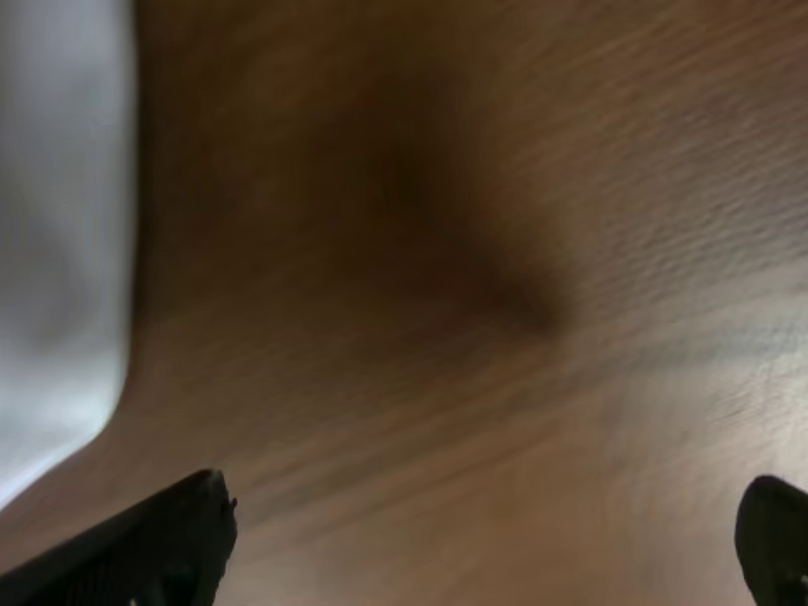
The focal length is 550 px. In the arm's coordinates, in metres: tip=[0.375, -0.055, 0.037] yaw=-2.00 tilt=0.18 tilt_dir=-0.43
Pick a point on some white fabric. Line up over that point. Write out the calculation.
White fabric: pixel (42, 85)
Spot straight below the gripper: (485, 392)
Error right in the image ~ -0.098 m
Error up in the image ~ 0.073 m
Image right, in the arm's axes = (cos(yaw), sin(yaw)) = (cos(-2.00), sin(-2.00)) = (-0.416, -0.909)
Image up, in the arm's axes = (-sin(yaw), cos(yaw)) = (0.909, -0.416)
Move = error right * image right + error up * image up = -0.098 * (-0.416, -0.909) + 0.073 * (0.909, -0.416) = (0.107, 0.059) m
Goal = tip + move = (0.375, -0.055) + (0.107, 0.059) = (0.482, 0.004) m
Distance to move = sqrt(0.107**2 + 0.059**2) = 0.122 m
Already lined up (within 0.02 m)? 0.122 >= 0.02, so no
